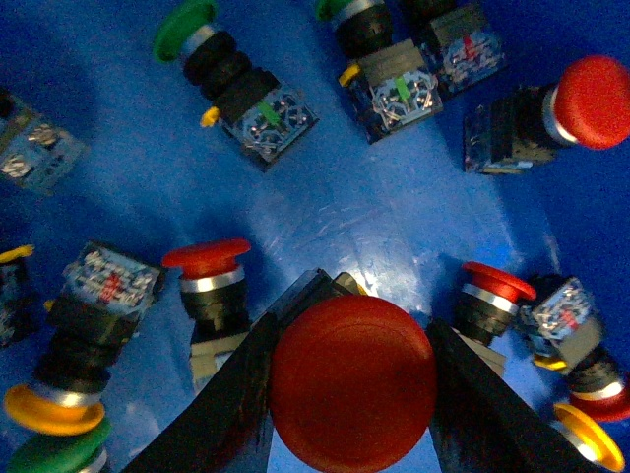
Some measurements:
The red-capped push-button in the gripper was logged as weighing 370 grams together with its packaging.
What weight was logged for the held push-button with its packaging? The logged weight was 370 grams.
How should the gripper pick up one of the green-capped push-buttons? Grasp it gently but firmly around its solid body, keeping clear of the exposed contacts and without squeezing hard on the cap.
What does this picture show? A gripper holds a red-capped push-button above a blue surface scattered with more push-buttons that have red, green and yellow caps.
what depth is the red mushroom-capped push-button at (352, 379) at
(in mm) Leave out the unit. 81
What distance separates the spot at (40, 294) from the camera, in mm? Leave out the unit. 180
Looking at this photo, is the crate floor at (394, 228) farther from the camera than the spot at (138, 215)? Yes.
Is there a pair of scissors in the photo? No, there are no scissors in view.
